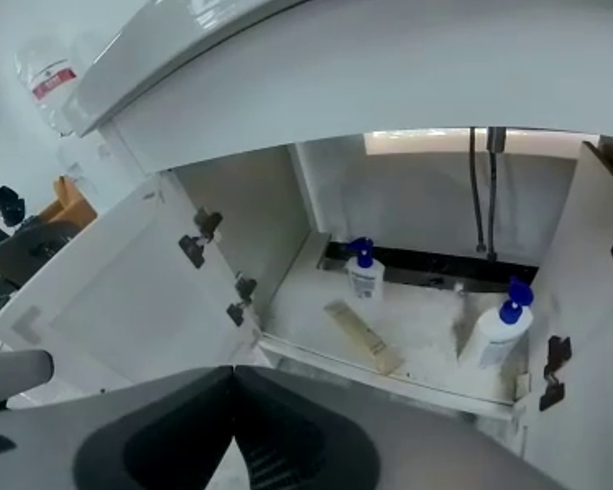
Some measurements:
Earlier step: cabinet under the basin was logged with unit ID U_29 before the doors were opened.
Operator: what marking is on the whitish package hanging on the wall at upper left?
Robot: It has a red band across it with pale lettering.
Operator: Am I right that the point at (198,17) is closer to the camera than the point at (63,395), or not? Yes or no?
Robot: yes
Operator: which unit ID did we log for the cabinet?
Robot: U_29
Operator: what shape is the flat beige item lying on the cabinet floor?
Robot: long thin rectangle
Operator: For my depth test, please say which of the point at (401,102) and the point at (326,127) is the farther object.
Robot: the point at (326,127)
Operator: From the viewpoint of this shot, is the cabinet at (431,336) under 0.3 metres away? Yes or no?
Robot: no
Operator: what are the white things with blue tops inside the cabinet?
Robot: pump bottles
